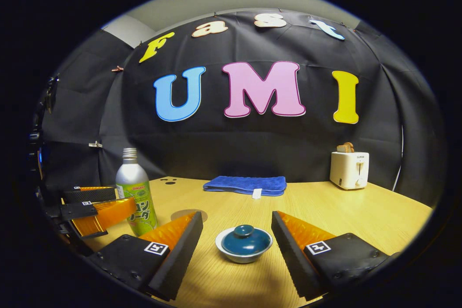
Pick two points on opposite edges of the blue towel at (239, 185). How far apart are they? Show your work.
Physical size ≈ 36.7 cm
Edge pixels: (203, 185), (286, 186)
Apparent size = √((286 - 203)² + (186 - 185)²) = 83 px
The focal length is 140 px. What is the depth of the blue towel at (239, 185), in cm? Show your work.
Distance from the camera = focal length · physical size / apparent size = 140 · 36.7 / 83 = 61.9 cm
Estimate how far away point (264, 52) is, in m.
0.533
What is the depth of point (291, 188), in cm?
60.6
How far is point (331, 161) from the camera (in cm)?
62.2
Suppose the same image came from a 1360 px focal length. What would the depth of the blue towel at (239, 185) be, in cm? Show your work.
Distance from the camera = focal length · physical size / apparent size = 1360 · 36.7 / 83 = 601.3 cm
